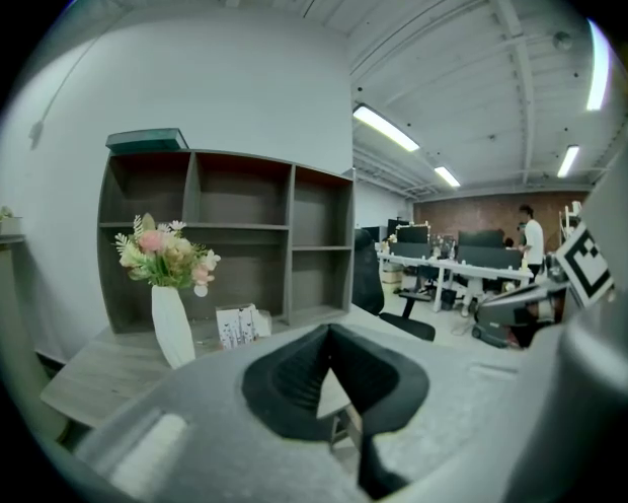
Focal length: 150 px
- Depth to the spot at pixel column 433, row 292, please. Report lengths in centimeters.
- 233.8cm
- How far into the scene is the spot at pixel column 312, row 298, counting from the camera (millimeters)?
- 655mm
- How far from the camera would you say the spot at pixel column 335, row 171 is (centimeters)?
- 64.7cm
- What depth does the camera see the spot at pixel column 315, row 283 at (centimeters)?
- 65.8cm
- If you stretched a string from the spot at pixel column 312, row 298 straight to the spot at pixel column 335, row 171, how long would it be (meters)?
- 0.583m
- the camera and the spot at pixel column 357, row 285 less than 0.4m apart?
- no
